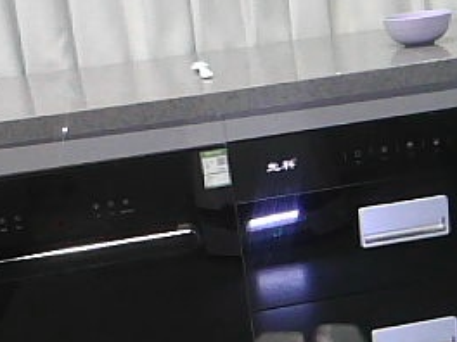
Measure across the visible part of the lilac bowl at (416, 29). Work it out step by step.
True size ≈ 11.4 cm
Edges: (386, 29), (447, 29)
Apparent size = 447 − 386 = 61 px
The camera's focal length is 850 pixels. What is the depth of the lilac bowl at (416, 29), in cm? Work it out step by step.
Depth = focal length × true size ÷ apparent size = 850 × 11.4 ÷ 61 = 158.9 cm
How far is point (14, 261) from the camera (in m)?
1.42
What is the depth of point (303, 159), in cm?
146.4
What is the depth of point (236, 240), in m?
1.48
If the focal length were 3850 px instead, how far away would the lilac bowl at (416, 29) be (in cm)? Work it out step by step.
Depth = focal length × true size ÷ apparent size = 3850 × 11.4 ÷ 61 = 719.5 cm
